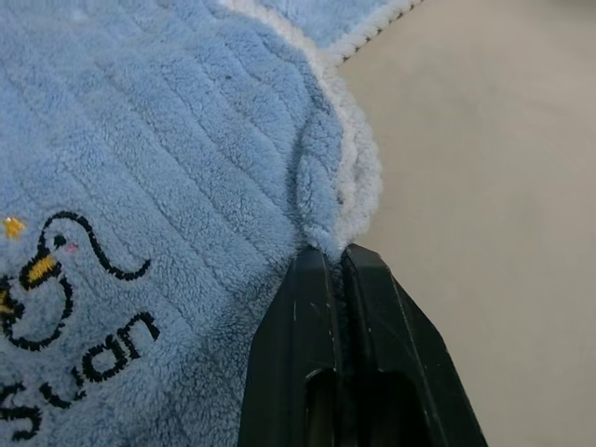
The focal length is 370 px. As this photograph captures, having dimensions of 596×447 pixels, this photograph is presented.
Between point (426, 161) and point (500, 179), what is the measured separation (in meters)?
0.025

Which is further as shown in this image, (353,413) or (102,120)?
(102,120)

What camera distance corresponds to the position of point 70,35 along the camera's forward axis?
12.0 cm

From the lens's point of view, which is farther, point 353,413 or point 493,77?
point 493,77

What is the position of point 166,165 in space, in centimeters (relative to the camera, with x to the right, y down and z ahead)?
(-3.7, -1.7, 10.2)

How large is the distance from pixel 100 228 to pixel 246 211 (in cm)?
3.8

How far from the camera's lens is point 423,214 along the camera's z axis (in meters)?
0.105

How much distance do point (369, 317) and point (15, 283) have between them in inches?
3.35

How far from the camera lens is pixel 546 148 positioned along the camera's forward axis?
0.396ft

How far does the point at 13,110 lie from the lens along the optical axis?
4.18 inches

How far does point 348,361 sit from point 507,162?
89mm

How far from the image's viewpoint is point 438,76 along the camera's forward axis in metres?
0.134

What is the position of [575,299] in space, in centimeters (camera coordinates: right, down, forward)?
(7.7, 2.1, 10.0)

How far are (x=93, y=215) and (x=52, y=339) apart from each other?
31mm

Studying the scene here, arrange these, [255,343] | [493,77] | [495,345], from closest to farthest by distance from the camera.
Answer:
[255,343], [495,345], [493,77]

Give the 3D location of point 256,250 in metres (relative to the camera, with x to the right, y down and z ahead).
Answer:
(-0.011, 0.006, 0.094)

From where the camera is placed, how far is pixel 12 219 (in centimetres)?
9.3

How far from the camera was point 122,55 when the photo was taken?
0.116 meters

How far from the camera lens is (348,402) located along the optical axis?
6.8cm

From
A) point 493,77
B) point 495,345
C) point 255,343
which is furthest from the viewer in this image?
point 493,77

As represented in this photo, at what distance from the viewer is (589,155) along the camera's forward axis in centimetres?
12.0

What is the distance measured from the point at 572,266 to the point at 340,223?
69 millimetres
